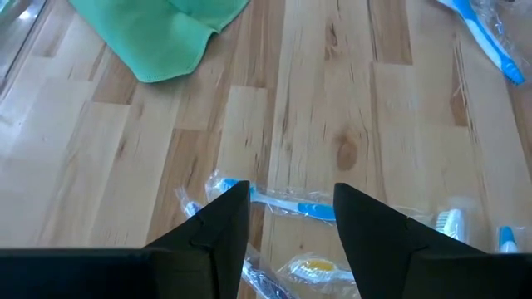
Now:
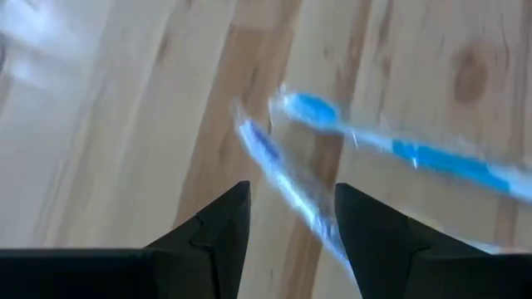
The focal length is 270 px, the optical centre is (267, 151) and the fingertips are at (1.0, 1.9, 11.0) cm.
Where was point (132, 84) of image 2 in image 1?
[96, 179]
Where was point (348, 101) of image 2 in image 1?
[265, 178]
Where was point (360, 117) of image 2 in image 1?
[274, 189]
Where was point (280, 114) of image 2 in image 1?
[215, 193]
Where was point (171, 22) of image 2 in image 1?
[126, 129]
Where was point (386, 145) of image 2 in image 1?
[294, 208]
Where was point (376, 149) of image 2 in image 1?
[287, 212]
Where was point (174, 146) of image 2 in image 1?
[133, 227]
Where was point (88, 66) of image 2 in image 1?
[56, 167]
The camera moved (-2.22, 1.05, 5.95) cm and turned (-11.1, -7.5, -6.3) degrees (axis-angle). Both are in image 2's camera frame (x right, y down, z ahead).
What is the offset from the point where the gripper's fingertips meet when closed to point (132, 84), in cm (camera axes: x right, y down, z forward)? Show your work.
Same point in image 1: (96, 179)
Lens distortion: small, but the point shifts too little to triangulate reliably
Depth by eye: about 17.8 cm
Right of the camera = (x - centre x) * depth / focal length = (132 - 267) * 17.8 / 270 = -8.9 cm
Down from the camera = (y - centre y) * depth / focal length = (84 - 151) * 17.8 / 270 = -4.4 cm
Offset = (right, down, depth) - fingertips = (-8.9, -4.4, 17.8) - (1.0, 1.9, 11.0) = (-9.9, -6.3, 6.8) cm
Would closing now pinch that exact spot? no
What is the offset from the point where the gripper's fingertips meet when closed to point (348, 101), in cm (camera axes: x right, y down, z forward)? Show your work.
Same point in image 1: (265, 178)
Lens distortion: small
With the camera's turn undone = (265, 178) rotated by (11.1, 7.5, 6.3) degrees = (300, 127)
Shift in x = 300 - 348 = -48 px
Pixels from centre = 300 - 267 = 33 px
Depth = (focal length * move right - pixels from centre * move ahead) / shift = (270 * (-2.22) - 33 * 5.95) / (-48) = (-599.4 - 196.35) / (-48) = -795.75 / (-48) = 16.6 cm
Right of the camera = (x - centre x) * depth / focal length = (348 - 267) * 16.6 / 270 = 5.0 cm
Down from the camera = (y - centre y) * depth / focal length = (101 - 151) * 16.6 / 270 = -3.1 cm
Offset = (right, down, depth) - fingertips = (5.0, -3.1, 16.6) - (1.0, 1.9, 11.0) = (4.0, -5.0, 5.6) cm
Would closing now pinch that exact spot? no
